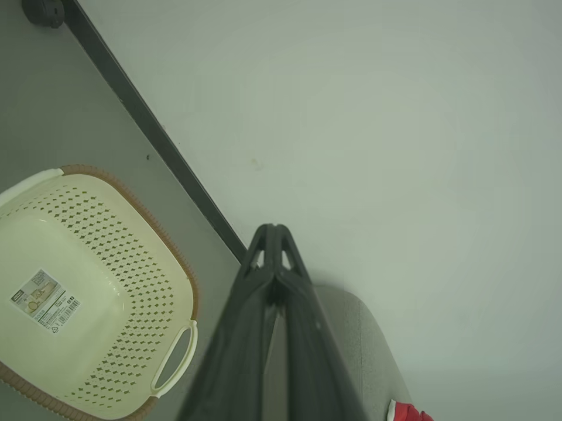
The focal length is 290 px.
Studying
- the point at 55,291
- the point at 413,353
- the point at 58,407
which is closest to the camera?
the point at 58,407

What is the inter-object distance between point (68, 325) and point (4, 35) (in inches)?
17.80

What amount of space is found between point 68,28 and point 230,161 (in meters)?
0.38

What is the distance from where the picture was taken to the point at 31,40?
431 millimetres

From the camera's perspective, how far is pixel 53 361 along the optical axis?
356 mm

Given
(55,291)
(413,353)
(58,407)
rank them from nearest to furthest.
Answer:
(58,407), (55,291), (413,353)

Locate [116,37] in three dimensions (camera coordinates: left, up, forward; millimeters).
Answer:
(299, 317, 501)

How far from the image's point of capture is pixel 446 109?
19.18 inches

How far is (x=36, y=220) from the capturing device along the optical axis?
0.38 meters

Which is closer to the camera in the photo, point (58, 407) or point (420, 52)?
point (58, 407)

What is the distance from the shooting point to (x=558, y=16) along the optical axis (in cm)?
38.6

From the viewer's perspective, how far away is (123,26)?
48.8 cm

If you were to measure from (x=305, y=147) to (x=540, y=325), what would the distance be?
2.665 ft

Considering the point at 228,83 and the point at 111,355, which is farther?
the point at 228,83

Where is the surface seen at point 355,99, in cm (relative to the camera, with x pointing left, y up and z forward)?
(-13.1, 19.3, 50.4)

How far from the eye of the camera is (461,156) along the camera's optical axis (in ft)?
1.73

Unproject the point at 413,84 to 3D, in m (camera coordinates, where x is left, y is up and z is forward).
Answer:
(-0.217, 0.208, 0.475)

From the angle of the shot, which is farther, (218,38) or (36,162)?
(218,38)

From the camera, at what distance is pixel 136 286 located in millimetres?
467

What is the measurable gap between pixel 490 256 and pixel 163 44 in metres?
0.81

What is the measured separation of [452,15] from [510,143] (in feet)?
0.79

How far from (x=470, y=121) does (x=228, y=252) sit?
0.62m

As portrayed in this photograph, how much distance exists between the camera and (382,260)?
0.71 metres
